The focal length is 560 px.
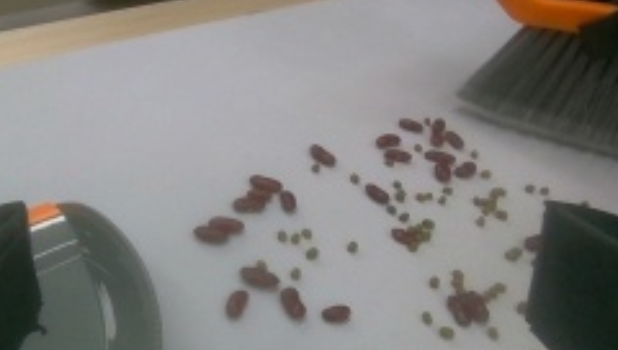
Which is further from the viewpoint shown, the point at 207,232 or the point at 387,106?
the point at 387,106

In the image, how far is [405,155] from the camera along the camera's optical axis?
1.099ft

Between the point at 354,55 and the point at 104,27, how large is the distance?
0.21 meters

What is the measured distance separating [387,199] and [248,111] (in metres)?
0.11

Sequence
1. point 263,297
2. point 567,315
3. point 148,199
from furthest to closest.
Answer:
1. point 148,199
2. point 263,297
3. point 567,315

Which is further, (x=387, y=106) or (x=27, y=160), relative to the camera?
(x=387, y=106)

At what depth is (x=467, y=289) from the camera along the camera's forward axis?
0.26m

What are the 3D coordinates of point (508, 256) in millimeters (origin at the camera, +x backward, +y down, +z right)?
(-282, 39, 93)

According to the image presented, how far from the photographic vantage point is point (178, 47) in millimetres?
409

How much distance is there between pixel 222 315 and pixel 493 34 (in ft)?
1.35

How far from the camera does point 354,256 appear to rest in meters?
0.26

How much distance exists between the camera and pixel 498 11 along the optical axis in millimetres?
585

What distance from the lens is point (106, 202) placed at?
0.26m

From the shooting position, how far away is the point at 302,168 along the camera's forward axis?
312 mm

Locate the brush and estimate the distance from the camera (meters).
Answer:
(590, 96), 0.423 meters

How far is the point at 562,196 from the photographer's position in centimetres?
33.4

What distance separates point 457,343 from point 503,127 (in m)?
0.20

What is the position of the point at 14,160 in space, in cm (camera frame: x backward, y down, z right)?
(-27.2, -0.8, -15.4)
